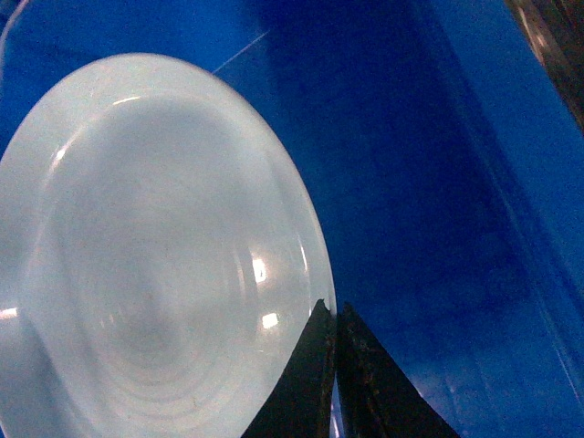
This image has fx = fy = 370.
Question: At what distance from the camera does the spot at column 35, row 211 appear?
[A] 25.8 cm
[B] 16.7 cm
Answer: [B] 16.7 cm

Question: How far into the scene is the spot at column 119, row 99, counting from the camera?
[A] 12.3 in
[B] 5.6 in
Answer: [B] 5.6 in

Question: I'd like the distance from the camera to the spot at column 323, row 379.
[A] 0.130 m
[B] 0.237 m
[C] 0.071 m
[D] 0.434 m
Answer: [C] 0.071 m

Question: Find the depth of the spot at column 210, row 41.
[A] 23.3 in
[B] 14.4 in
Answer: [B] 14.4 in

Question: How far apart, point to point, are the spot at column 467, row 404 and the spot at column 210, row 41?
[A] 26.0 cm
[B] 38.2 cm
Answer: [B] 38.2 cm

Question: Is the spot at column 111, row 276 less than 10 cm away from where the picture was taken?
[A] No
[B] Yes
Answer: [A] No

